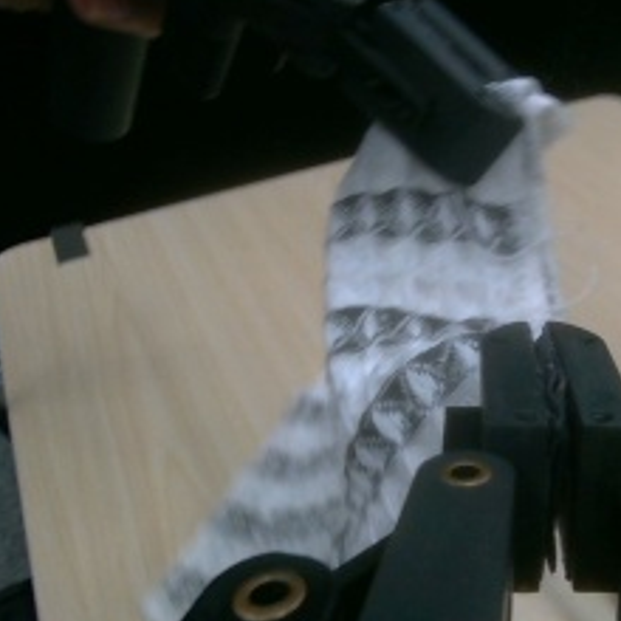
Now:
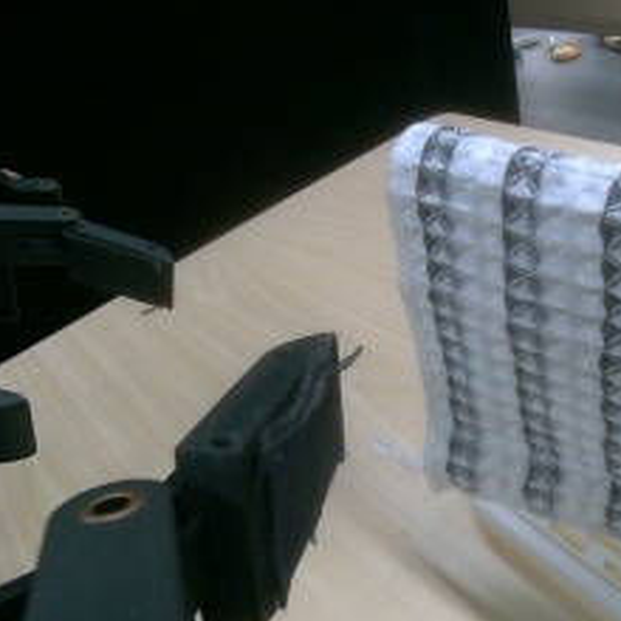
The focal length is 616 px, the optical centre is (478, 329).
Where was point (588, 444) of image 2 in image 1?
out of view
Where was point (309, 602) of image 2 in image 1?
hidden
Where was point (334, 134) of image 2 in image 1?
hidden
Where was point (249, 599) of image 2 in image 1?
on the gripper
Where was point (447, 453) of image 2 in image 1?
out of view
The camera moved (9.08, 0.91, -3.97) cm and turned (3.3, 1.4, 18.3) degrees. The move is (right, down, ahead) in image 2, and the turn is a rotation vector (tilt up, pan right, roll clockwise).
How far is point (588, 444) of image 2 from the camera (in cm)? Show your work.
Match in image 1: out of view, so can't triangulate
Depth by eye ≈ 21.1 cm
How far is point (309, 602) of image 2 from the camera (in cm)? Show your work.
Match in image 1: hidden, so can't triangulate
Depth by eye ≈ 29.3 cm
